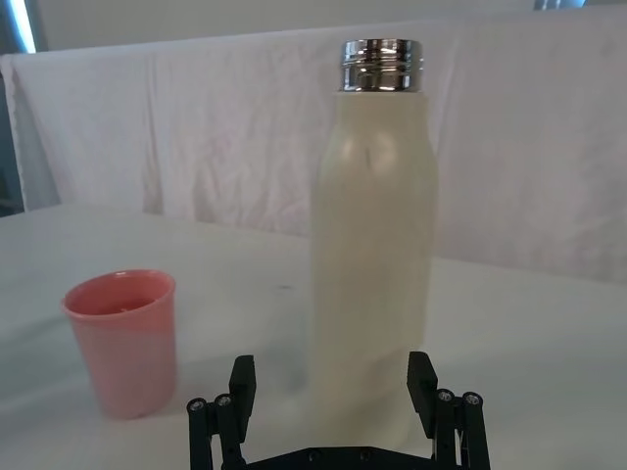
**Report the point-to-point distance between the surface at (500, 302) and the surface at (567, 50).**
approximately 0.308 m

**What's the straight distance from the surface at (55, 386) over to the surface at (343, 269)?**
approximately 0.250 m

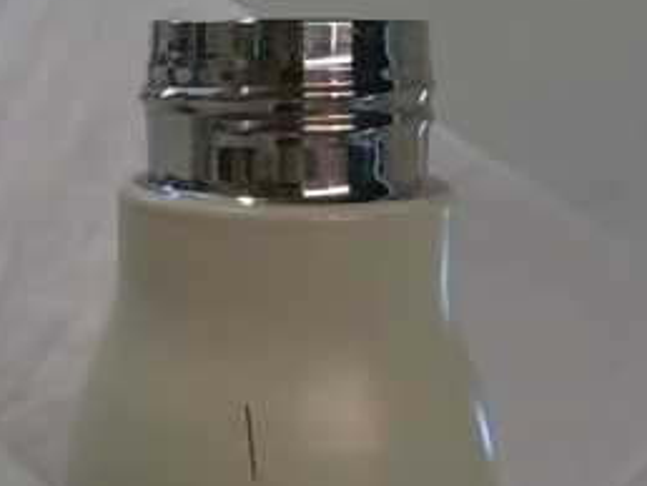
**Report the point-to-point distance between the surface at (562, 191) and the surface at (590, 462).**
approximately 0.340 m

**What's the straight distance from the surface at (339, 244) over to the surface at (204, 274)?**
approximately 0.017 m

